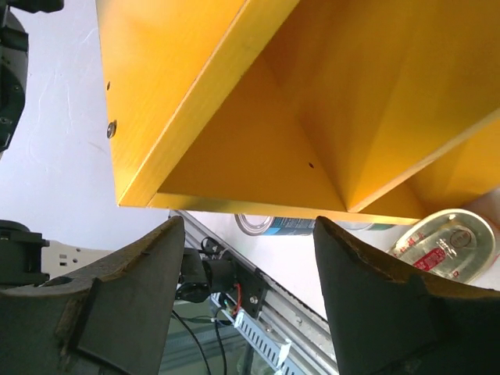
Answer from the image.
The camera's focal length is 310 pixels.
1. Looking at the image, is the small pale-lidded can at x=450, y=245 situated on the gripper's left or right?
Looks like right.
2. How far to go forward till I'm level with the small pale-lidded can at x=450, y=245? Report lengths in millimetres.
61mm more.
